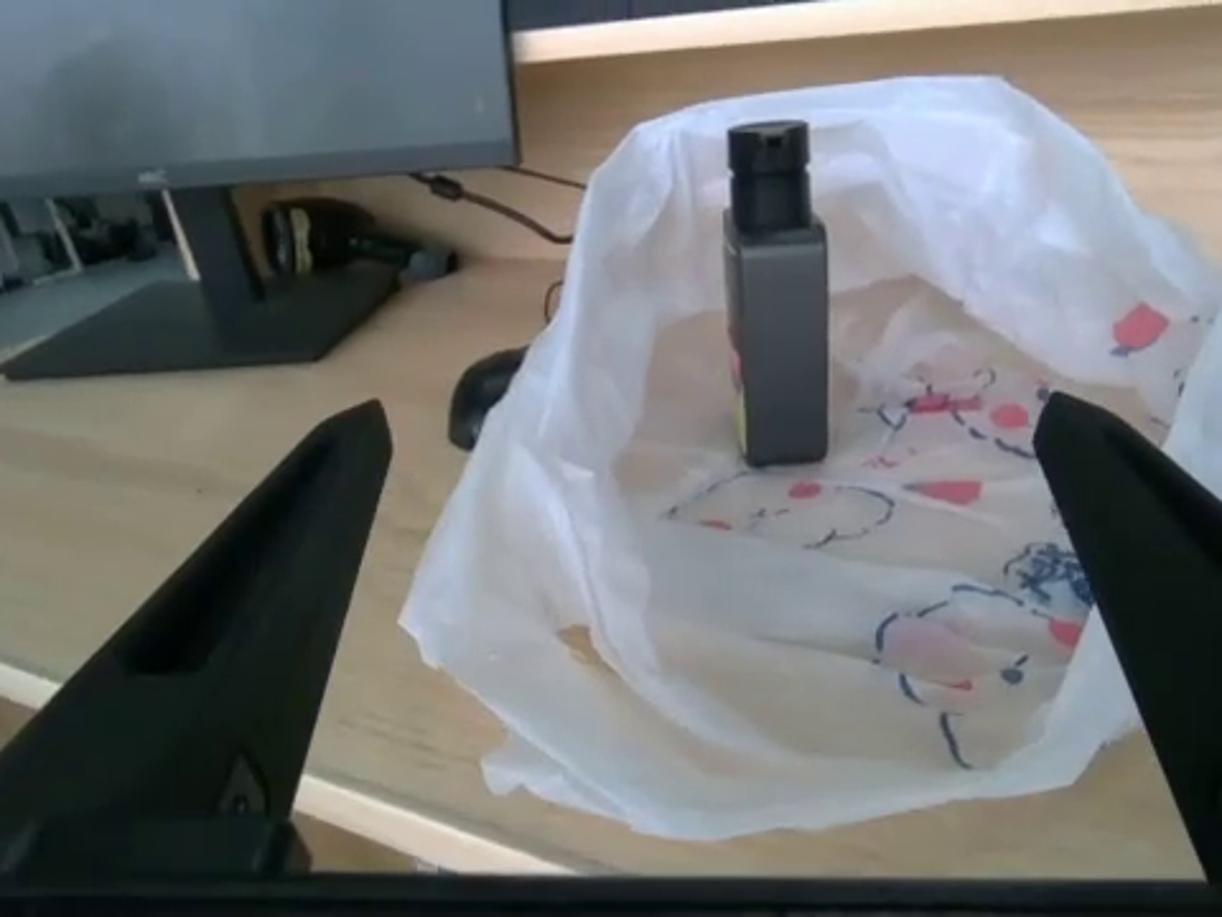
Jaw opening for the dark grey pump bottle at x=775, y=301?
=> Approx. 3.9 cm
Camera-wise, the dark grey pump bottle at x=775, y=301 or the white plastic shopping bag at x=866, y=638, which is closer?
=> The white plastic shopping bag
I'd like the real length of the dark grey pump bottle at x=775, y=301, please.
=> Approx. 14.0 cm
